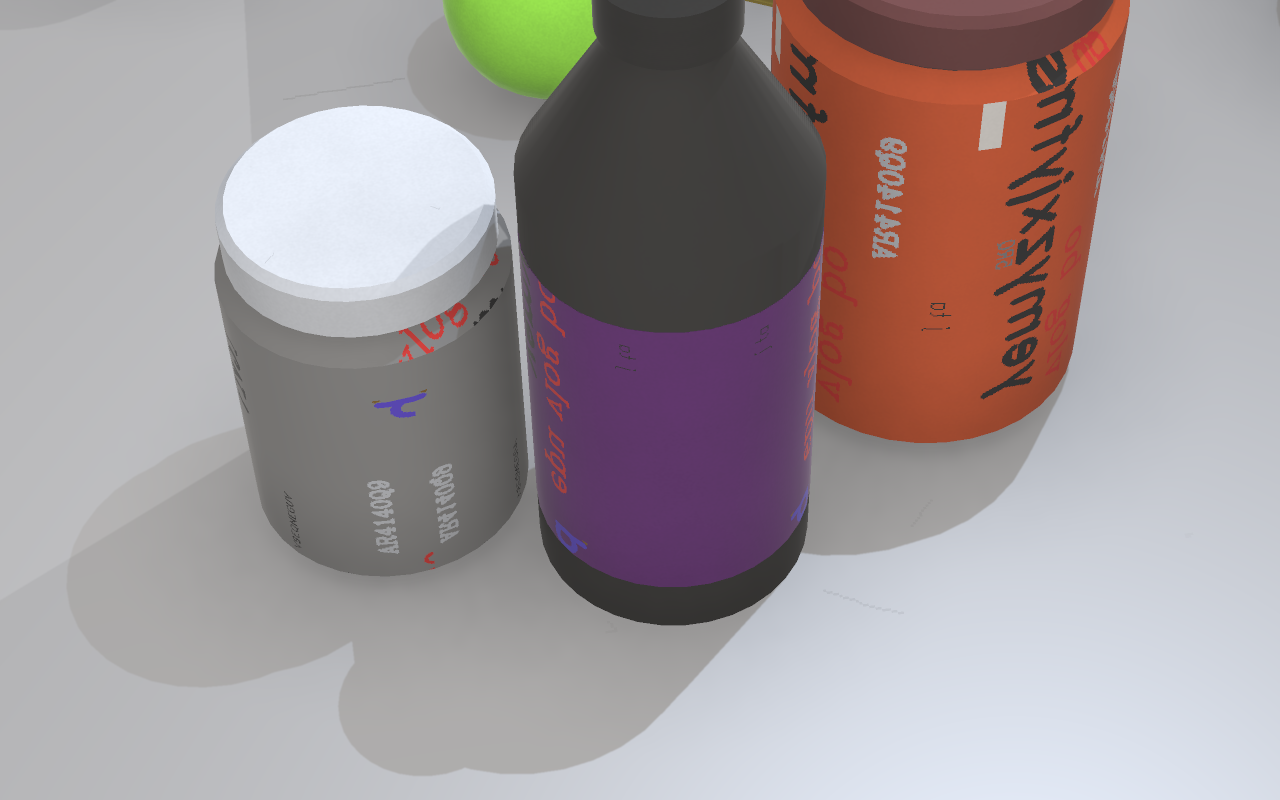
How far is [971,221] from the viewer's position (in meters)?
0.558

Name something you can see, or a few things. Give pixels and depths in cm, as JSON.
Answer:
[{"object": "bottle", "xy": [671, 313], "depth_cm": 50.7}]

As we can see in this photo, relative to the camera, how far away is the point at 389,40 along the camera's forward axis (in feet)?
2.390

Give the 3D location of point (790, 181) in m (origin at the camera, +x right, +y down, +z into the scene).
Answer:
(0.030, -0.044, 0.505)

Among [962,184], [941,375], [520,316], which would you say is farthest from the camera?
[520,316]

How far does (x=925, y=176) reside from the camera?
1.800 ft

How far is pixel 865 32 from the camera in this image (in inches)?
20.87

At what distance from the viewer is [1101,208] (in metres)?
0.677

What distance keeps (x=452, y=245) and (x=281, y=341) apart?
43mm

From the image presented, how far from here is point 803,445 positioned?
567 mm

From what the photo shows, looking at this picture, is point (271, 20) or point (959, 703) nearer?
point (959, 703)

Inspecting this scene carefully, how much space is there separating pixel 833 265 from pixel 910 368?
3.4 centimetres

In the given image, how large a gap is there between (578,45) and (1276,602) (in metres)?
0.236

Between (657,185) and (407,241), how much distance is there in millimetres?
67

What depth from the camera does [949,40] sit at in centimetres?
52.3

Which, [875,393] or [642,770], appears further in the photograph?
[875,393]

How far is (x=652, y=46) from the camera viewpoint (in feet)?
1.567

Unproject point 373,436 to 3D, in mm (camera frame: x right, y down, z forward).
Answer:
(-59, 8, 553)
